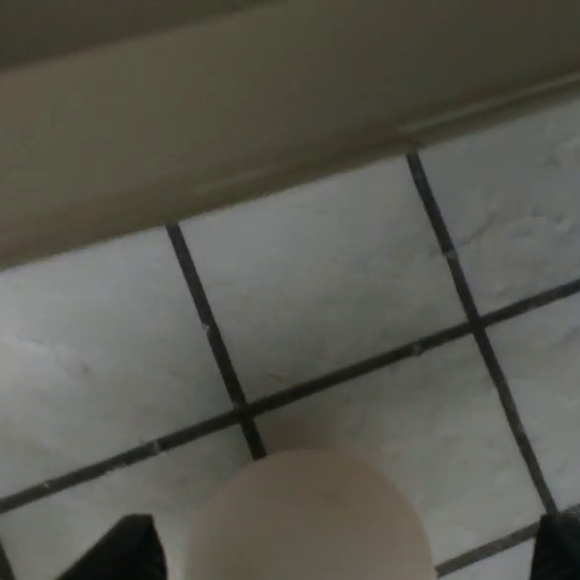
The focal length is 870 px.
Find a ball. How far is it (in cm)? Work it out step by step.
Pixel: (310, 559)
Edges: (185, 574), (434, 574)
Apparent size = 434 - 185 = 249 px
Actual size: about 3.9 cm
Distance from the camera = focal length * actual size / apparent size = 870 * 3.9 / 249 = 13.6 cm
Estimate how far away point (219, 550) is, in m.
0.131
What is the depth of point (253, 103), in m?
0.074
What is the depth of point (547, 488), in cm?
16.7
